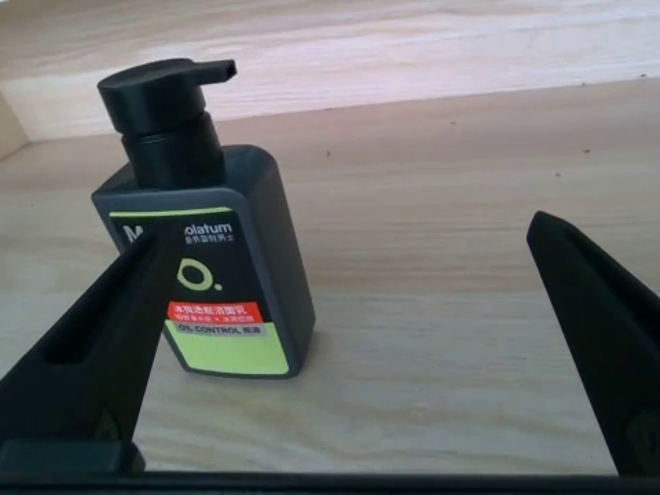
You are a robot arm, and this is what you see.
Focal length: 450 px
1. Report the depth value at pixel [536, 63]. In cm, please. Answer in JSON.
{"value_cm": 42.0}
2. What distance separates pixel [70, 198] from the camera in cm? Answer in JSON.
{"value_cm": 39.1}
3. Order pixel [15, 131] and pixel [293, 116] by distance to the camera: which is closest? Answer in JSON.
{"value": "pixel [293, 116]"}
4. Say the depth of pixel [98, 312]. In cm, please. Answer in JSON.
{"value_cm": 8.8}
